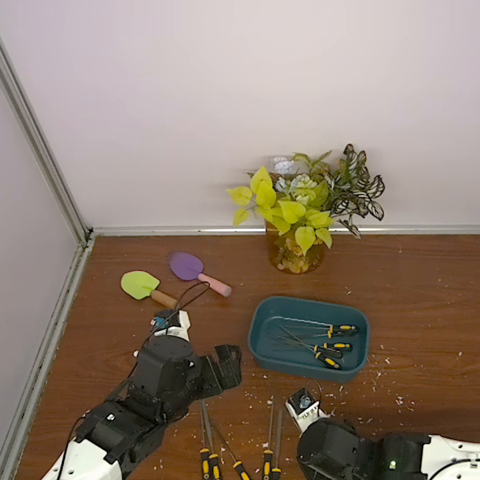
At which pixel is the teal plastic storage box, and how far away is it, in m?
(316, 342), 1.009 m
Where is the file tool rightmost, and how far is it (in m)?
(340, 329), 1.010 m
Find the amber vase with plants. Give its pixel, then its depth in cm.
(296, 237), 96.5 cm
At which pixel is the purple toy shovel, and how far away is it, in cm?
(186, 266), 117.1 cm
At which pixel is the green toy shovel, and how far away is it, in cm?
(139, 285), 113.4 cm
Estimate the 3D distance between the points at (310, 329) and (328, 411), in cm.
19.2
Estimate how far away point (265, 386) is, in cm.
96.4
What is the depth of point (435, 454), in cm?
54.2
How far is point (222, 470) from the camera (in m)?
0.849
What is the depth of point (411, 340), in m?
1.022
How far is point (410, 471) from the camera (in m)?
0.545
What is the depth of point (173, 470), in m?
0.855
